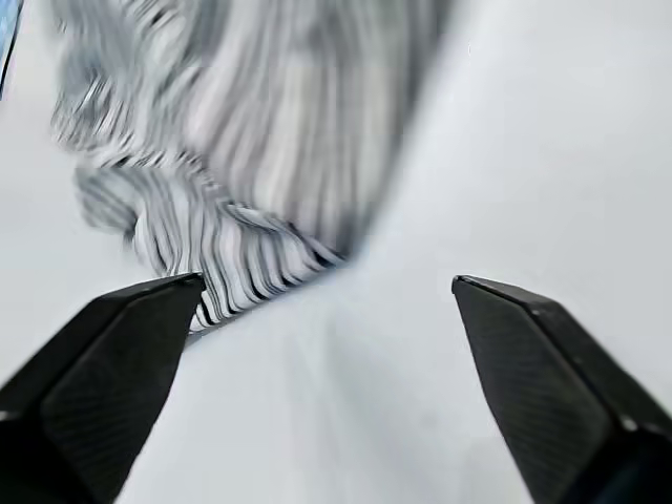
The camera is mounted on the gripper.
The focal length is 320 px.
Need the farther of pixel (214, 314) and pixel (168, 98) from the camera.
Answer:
pixel (168, 98)
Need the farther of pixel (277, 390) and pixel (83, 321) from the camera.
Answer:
pixel (277, 390)
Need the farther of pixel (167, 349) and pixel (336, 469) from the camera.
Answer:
pixel (336, 469)
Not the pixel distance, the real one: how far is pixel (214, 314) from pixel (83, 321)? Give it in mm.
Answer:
roughly 132 millimeters
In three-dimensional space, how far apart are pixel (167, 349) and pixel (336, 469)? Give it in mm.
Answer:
roughly 106 millimeters
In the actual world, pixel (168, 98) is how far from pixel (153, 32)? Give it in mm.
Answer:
roughly 64 millimeters
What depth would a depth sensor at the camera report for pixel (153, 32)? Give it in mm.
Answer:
roughly 245 millimeters
